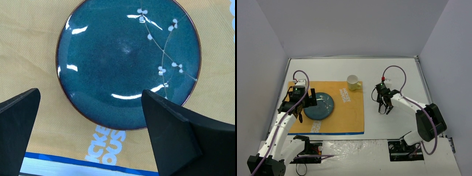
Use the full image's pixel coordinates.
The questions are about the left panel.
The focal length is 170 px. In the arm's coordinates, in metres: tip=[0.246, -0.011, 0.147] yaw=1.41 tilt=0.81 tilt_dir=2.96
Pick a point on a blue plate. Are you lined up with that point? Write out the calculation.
Blue plate: pixel (125, 52)
Where the gripper would land, going straight down: (92, 78)
Error right in the picture ≈ 0.052 m
Error up in the picture ≈ 0.040 m
Picture right, in the arm's axes = (cos(yaw), sin(yaw)) = (cos(1.41), sin(1.41)) = (0.160, 0.987)
Picture up, in the arm's axes = (-sin(yaw), cos(yaw)) = (-0.987, 0.160)
Move = error right × picture right + error up × picture up = 0.052 × (0.160, 0.987) + 0.040 × (-0.987, 0.160) = (-0.031, 0.058) m
New position = tip + move = (0.246, -0.011) + (-0.031, 0.058) = (0.215, 0.047) m
Distance to move = √((-0.031)² + 0.058²) = 0.066 m
Lined up (within 0.02 m)? 0.066 ≥ 0.02, so no
